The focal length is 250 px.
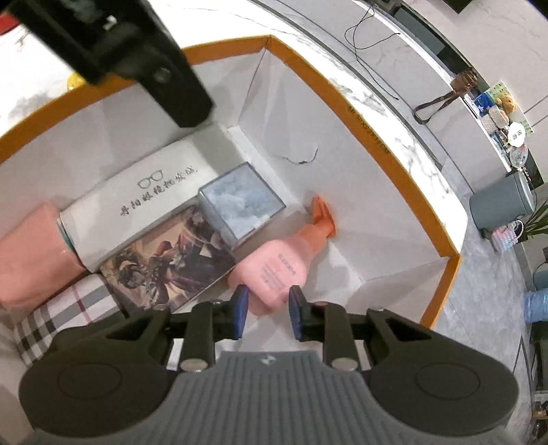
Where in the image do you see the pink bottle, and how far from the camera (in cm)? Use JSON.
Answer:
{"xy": [274, 270], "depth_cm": 19.3}

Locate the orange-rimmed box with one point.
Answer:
(346, 102)

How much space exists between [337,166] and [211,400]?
20.2 centimetres

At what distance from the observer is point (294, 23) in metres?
1.22

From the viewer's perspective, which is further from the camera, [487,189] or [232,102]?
[487,189]

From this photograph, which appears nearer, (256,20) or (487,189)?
(256,20)

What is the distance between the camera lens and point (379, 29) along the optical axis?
3.485ft

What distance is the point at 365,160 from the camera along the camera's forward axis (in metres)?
0.18

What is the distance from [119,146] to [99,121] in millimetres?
36

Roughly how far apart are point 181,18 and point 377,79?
1.34 meters

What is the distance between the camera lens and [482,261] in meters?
1.10

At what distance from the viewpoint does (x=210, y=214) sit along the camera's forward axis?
201mm

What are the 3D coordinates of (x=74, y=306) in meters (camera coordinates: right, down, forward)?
(-0.154, 0.059, 0.153)

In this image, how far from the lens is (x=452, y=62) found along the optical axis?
107.6 cm

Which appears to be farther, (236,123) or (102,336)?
(236,123)

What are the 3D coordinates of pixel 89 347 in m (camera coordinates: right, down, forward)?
(-0.051, 0.033, 0.053)

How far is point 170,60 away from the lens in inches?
2.69

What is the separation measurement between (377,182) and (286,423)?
186mm

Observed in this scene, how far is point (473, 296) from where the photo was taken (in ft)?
3.20
